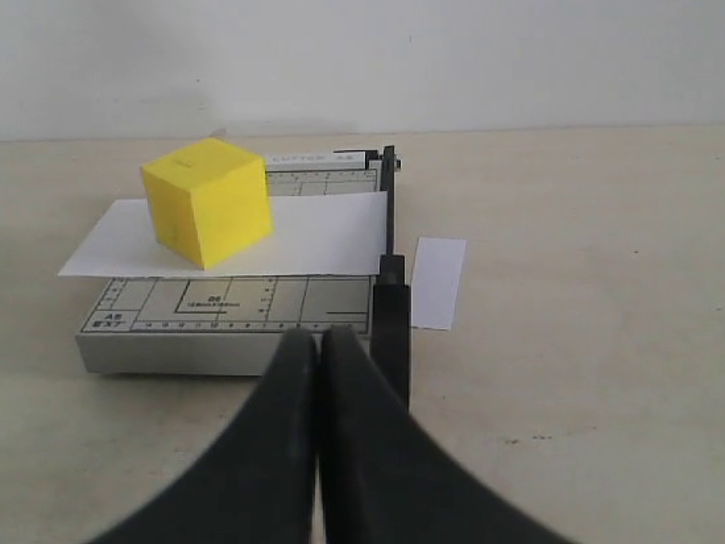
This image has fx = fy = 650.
width (the cube) (mm)	82
